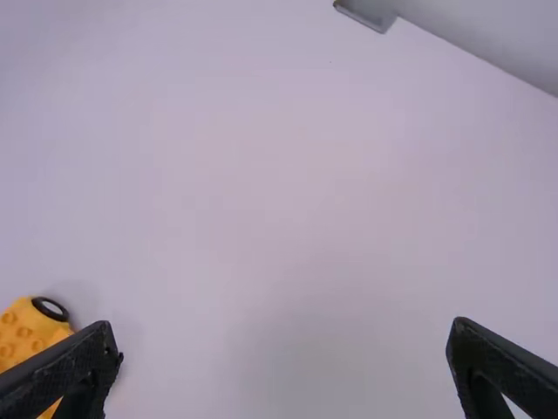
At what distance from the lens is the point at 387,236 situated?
0.283 metres

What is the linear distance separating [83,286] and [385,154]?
27.7 centimetres

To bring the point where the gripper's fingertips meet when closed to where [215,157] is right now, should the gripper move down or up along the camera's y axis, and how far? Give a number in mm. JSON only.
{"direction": "up", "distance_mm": 85}

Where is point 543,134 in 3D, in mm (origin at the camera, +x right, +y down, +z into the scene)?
(243, -73, 312)

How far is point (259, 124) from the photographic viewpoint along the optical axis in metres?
0.315

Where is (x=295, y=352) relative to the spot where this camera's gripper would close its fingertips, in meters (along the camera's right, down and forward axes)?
(0.011, 0.069, 0.161)

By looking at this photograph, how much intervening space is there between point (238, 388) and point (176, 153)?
200 mm

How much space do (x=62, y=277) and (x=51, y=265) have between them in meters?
0.014

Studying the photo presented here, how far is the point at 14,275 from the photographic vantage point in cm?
27.3

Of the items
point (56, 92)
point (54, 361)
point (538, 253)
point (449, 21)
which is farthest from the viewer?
point (449, 21)

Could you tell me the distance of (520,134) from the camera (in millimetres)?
312

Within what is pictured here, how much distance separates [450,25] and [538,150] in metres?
0.159

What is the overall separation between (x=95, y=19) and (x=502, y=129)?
419 mm

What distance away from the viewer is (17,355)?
0.762ft

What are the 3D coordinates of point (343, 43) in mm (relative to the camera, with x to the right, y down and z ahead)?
(64, -172, 343)

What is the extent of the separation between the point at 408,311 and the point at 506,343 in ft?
0.663

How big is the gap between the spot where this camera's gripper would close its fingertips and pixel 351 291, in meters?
0.185

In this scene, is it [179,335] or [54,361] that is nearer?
[54,361]

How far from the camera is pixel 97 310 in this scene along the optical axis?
0.869 feet

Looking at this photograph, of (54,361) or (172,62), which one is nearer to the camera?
(54,361)

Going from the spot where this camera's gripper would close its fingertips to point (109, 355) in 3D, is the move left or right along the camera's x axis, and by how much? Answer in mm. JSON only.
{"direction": "left", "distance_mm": 47}

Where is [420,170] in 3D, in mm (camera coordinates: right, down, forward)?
(124, -38, 301)

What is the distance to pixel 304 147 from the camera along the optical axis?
1.009 ft

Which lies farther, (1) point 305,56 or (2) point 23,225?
(1) point 305,56

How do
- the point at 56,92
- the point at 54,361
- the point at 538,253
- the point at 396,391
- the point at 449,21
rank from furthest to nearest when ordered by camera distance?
the point at 449,21
the point at 56,92
the point at 538,253
the point at 396,391
the point at 54,361

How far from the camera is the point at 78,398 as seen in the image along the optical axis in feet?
0.269

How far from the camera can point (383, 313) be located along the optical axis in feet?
0.867
